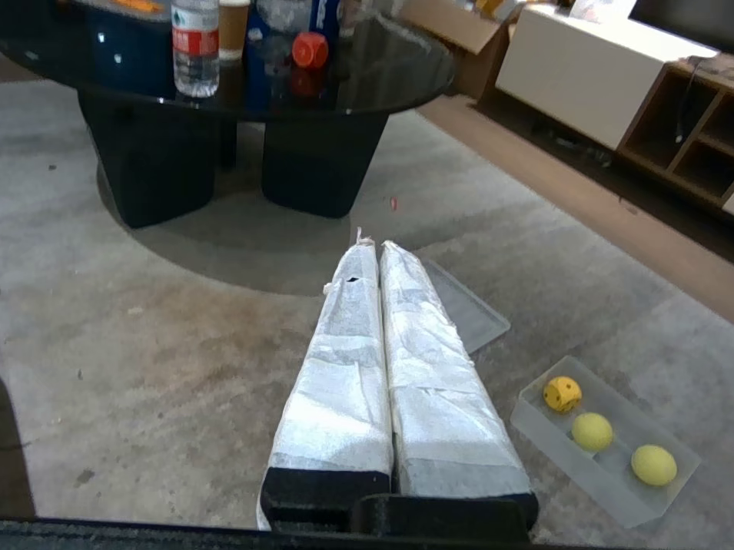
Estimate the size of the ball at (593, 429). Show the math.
Real span ≈ 6.6 cm
Endpoints: (579, 444), (605, 418)
Span in pixels = √((605 − 579)² + (444 − 418)²) = 37 px
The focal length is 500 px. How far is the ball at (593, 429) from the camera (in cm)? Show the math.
Distance from the camera = focal length × real span / span in pixels = 500 × 6.6 / 37 = 89.2 cm
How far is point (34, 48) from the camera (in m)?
0.792
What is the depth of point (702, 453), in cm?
95.6
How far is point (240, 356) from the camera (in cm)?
95.1
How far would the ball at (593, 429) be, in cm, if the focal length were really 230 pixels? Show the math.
Distance from the camera = focal length × real span / span in pixels = 230 × 6.6 / 37 = 41.0 cm
